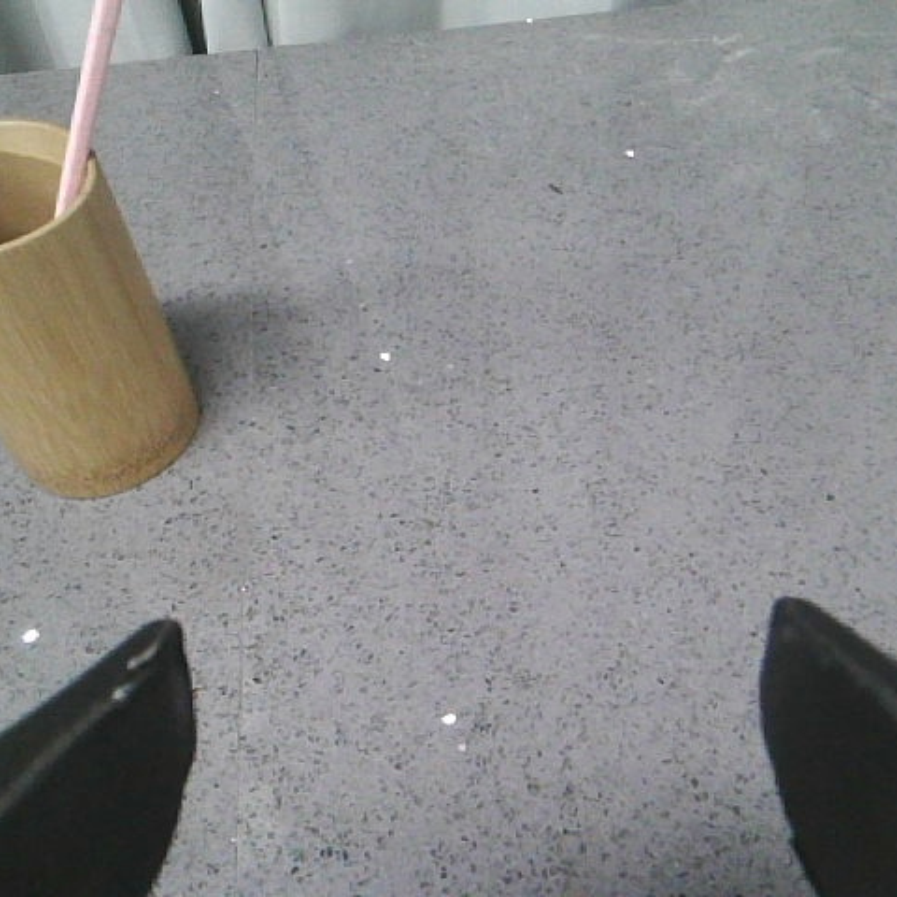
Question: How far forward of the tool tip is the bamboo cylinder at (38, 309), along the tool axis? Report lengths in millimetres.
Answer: 201

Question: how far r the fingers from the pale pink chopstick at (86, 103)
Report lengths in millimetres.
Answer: 268

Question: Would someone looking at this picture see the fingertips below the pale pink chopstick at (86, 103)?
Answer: Yes.

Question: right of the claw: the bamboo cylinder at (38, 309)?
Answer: No.

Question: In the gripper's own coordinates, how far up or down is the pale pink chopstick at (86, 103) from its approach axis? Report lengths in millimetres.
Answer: up 63

